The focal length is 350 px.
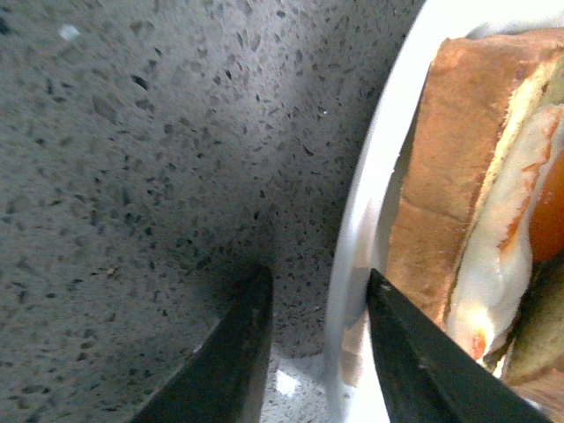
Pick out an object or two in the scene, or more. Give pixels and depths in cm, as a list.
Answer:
- bread crust [441,177]: 8.6 cm

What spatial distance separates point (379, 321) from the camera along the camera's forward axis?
86mm

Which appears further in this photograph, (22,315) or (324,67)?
(324,67)

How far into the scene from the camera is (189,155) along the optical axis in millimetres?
73

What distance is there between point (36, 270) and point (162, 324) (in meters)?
0.030

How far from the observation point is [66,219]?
62 mm

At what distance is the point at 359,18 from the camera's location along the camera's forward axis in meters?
0.090

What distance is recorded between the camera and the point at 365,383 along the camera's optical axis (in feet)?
0.364

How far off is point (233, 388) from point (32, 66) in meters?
0.059

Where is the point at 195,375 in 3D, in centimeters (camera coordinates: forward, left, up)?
(6.2, 1.5, -2.8)

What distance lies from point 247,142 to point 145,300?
0.137 ft

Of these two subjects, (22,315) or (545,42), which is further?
(545,42)

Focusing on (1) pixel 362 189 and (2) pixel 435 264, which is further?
(2) pixel 435 264

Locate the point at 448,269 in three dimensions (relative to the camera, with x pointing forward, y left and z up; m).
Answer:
(0.097, -0.046, -0.014)

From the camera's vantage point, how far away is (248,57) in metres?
0.074

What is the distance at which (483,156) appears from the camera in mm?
78

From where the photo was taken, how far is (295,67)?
0.082m
